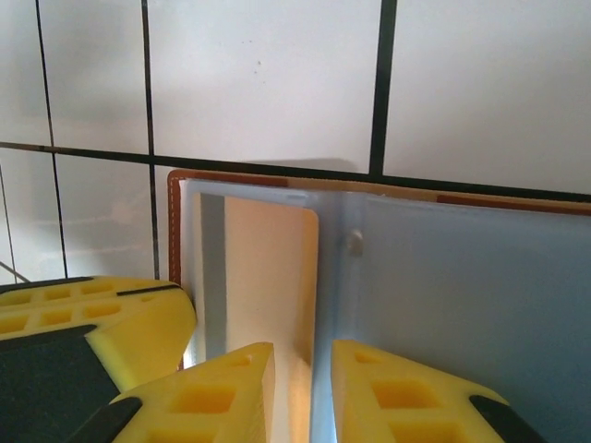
Question: Order the tan credit card at x=272, y=277 and the surface at x=106, y=19 by distance to the camera: which is closest? Answer in JSON.
Answer: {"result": "tan credit card at x=272, y=277"}

Question: What distance is the surface at x=244, y=229 from the camera at in cm? Answer in JSON.
Answer: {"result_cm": 10.8}

Question: Which is the far one, the surface at x=234, y=356 or the surface at x=38, y=158? Answer in JSON.
Answer: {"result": "surface at x=38, y=158"}

Question: Which of the surface at x=166, y=84 and the surface at x=345, y=13 is at the front, depth-wise? Answer in JSON.
Answer: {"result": "surface at x=345, y=13"}

Question: What's the length of the vector from the tan credit card at x=272, y=277 to the surface at x=234, y=356 in cm? Answer in JSON.
Answer: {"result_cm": 2.7}

Question: How far away does the surface at x=289, y=85 sit from the point where this was shot in cm? Answer in JSON.
Answer: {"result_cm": 10.4}

Question: Measure the surface at x=106, y=19 to the surface at x=38, y=158, straight line. [cm] Answer in JSON.
Answer: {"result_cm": 11.4}

